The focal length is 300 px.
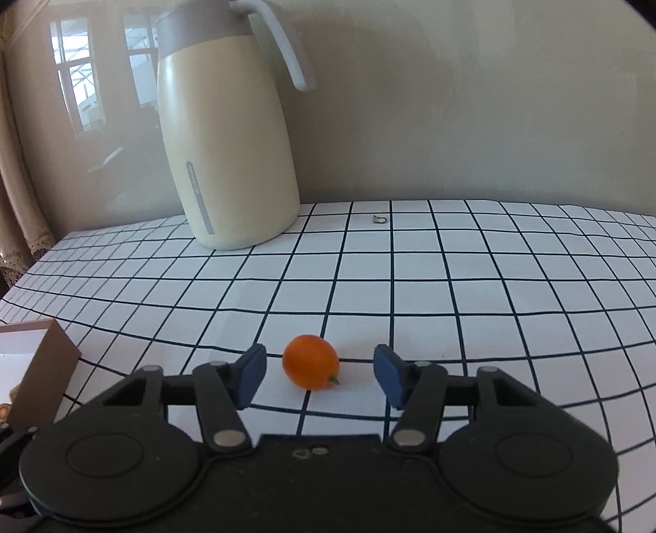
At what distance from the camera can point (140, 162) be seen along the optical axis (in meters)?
0.396

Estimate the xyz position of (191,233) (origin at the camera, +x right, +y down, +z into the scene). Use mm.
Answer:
(-166, -57, 365)

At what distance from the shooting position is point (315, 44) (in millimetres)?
271

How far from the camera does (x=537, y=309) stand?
188mm

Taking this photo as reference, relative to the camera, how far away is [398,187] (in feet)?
1.185

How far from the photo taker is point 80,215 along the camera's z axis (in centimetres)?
48.0

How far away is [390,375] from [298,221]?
0.270 m

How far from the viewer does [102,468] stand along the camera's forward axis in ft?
0.125

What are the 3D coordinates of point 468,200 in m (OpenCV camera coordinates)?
(0.181, -0.096, 0.336)

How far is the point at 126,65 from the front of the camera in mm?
299

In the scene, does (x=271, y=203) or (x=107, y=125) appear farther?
(x=107, y=125)

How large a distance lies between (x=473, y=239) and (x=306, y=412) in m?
0.223

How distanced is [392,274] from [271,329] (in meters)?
0.106

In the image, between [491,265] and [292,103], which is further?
[292,103]

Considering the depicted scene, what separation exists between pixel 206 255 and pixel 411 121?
27.7 centimetres

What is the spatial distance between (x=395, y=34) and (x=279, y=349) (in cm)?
33.8

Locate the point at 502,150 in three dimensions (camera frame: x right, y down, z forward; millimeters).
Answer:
(222, -156, 301)

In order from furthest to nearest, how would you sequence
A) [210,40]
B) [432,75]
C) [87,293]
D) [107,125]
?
[107,125], [87,293], [432,75], [210,40]

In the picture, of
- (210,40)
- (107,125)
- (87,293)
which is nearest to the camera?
(210,40)

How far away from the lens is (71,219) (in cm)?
49.3

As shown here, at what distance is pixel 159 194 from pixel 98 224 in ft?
0.660

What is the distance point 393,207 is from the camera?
0.342 meters

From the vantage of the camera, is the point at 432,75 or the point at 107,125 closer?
the point at 432,75
